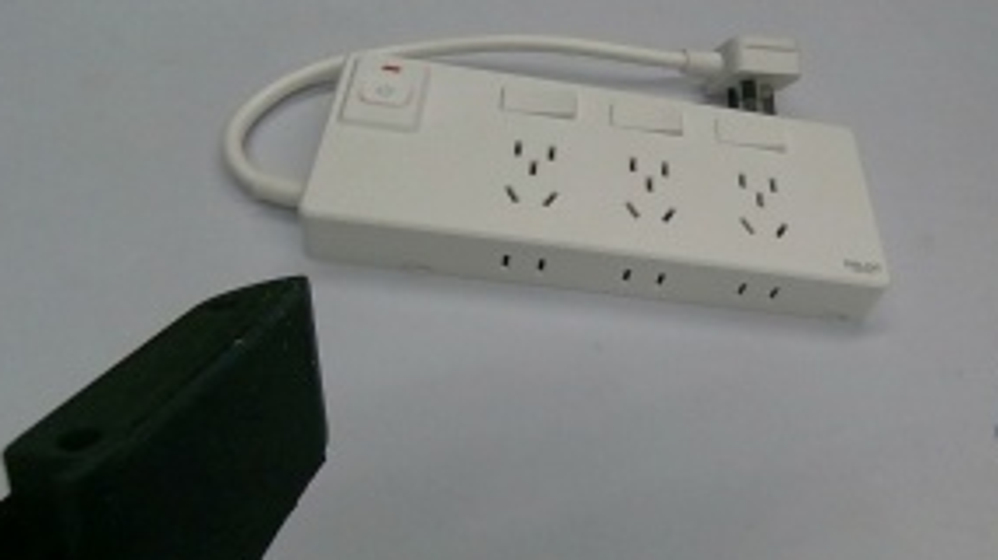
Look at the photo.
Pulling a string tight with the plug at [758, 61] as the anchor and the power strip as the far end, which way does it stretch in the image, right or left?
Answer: Left.
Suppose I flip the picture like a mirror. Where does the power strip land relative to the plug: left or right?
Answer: Right.
